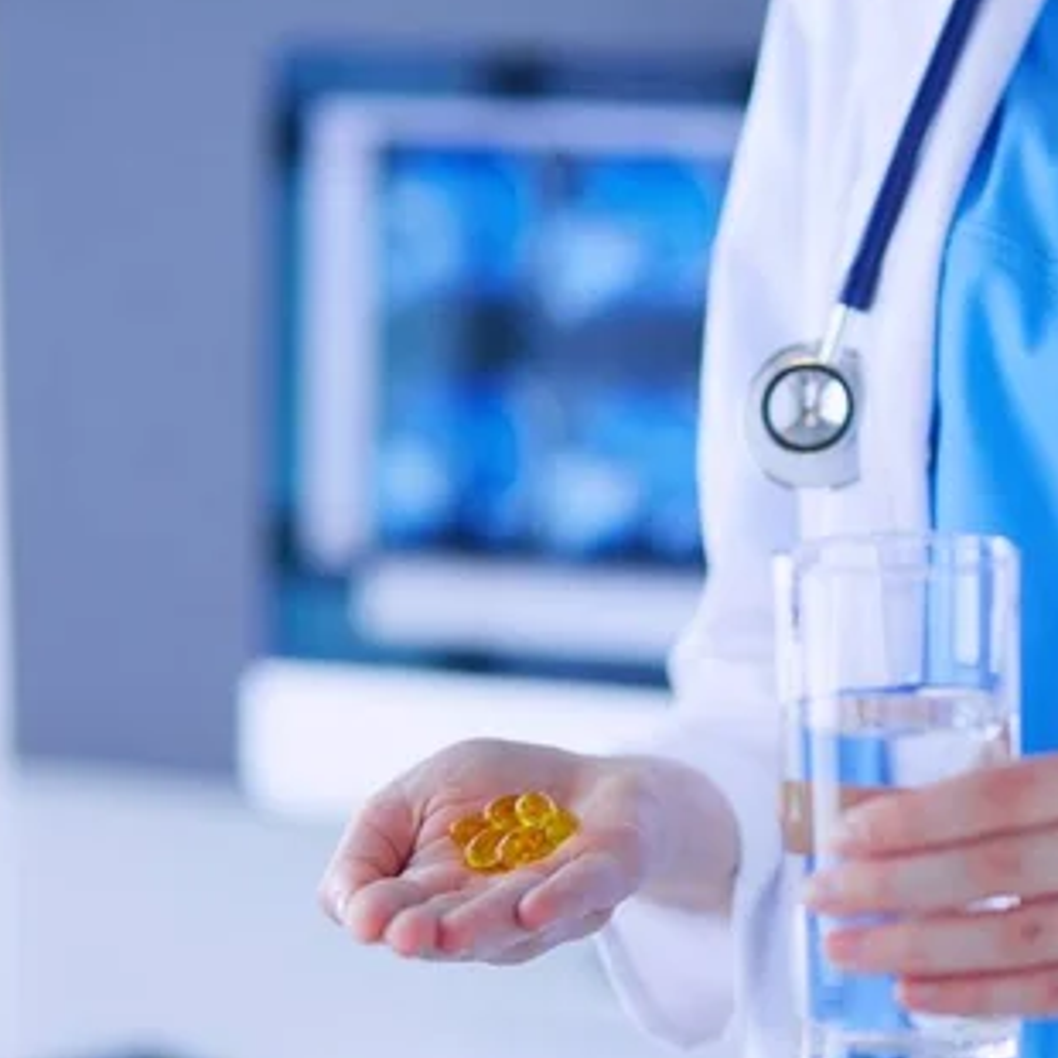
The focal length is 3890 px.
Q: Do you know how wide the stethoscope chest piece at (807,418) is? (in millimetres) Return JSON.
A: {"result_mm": 44}
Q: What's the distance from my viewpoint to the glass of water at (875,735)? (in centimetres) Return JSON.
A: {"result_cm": 98.6}
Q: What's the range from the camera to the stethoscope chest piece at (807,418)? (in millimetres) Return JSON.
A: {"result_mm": 1232}
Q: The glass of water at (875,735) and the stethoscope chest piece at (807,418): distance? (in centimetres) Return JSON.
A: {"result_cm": 26.5}
